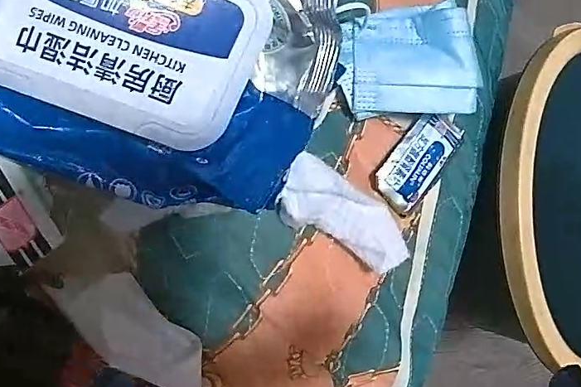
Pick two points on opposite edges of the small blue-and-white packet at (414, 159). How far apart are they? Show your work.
Real size ≈ 2.9 cm
Endpoints: (396, 145), (438, 177)
Size in the image = sqrt((438 - 396)^2 + (177 - 145)^2) = 53 px
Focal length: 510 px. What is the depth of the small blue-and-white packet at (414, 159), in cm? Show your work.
Distance from the camera = focal length * real size / size in the image = 510 * 2.9 / 53 = 27.9 cm
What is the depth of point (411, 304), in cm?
27.4
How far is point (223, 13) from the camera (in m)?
0.17
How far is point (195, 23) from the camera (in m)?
0.17
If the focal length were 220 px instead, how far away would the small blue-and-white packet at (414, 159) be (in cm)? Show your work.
Distance from the camera = focal length * real size / size in the image = 220 * 2.9 / 53 = 12.0 cm
